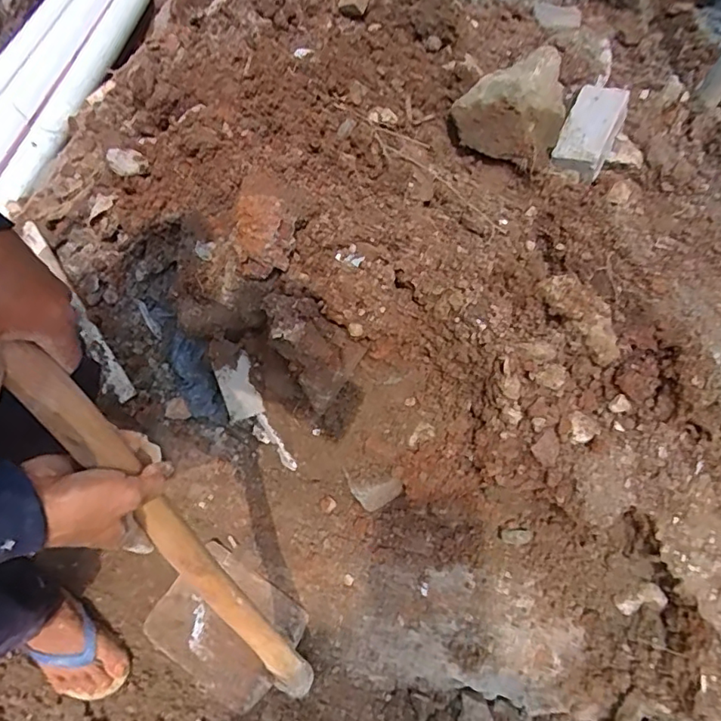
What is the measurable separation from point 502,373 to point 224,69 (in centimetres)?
84.1

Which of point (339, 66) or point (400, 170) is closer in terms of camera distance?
point (400, 170)

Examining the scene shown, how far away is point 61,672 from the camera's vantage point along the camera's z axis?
2.742ft

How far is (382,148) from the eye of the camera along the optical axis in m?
0.909

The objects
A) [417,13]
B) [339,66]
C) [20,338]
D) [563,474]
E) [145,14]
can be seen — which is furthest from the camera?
[145,14]

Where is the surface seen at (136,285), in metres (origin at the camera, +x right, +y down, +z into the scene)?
(-0.436, -0.146, 1.041)

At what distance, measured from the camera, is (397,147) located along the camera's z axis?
909 mm

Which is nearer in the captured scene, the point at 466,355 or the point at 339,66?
the point at 466,355

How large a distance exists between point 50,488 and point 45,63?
1.789m

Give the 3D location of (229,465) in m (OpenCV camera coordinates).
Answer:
(-0.246, 0.198, 1.004)

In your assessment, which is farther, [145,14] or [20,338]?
[145,14]

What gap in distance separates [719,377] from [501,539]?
468mm

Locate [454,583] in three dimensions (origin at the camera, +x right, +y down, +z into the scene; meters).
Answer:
(0.161, 0.382, 0.916)

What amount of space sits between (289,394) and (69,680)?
0.561m

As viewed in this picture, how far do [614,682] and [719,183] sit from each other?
1066 millimetres

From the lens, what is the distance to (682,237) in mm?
1105

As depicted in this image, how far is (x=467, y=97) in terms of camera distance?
104.1 cm

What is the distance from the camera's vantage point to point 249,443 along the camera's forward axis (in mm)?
1015

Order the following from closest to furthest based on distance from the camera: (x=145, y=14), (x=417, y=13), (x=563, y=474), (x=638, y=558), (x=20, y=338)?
(x=20, y=338) → (x=563, y=474) → (x=638, y=558) → (x=417, y=13) → (x=145, y=14)

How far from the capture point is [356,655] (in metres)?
0.868

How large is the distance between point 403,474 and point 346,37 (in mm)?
1075

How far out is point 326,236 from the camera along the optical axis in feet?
2.645

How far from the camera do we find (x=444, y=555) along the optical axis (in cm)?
92.3
